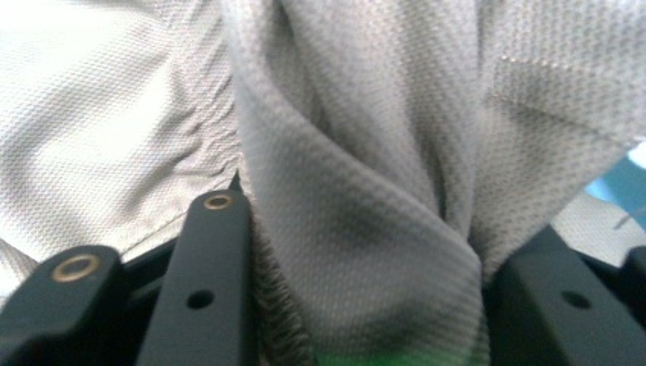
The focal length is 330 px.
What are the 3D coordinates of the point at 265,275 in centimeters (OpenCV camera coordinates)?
(-1.2, 2.0, 7.2)

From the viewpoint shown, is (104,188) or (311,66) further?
(104,188)

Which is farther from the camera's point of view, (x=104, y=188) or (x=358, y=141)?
(x=104, y=188)

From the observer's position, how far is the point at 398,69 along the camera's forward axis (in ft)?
0.20

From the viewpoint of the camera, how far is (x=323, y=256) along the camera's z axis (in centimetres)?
6.6

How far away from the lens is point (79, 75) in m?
0.11

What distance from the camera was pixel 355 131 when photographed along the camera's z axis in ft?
0.20

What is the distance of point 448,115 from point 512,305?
0.04 meters

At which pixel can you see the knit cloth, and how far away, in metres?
(366, 153), 0.062 metres

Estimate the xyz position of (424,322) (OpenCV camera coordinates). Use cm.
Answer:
(2.0, 2.7, 6.4)

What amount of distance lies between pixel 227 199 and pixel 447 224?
0.167ft

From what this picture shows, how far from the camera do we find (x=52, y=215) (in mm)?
108

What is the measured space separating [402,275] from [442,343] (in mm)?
16

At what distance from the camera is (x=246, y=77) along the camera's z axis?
2.38 inches

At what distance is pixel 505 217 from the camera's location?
0.210 ft

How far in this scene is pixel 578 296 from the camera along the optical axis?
5.6cm
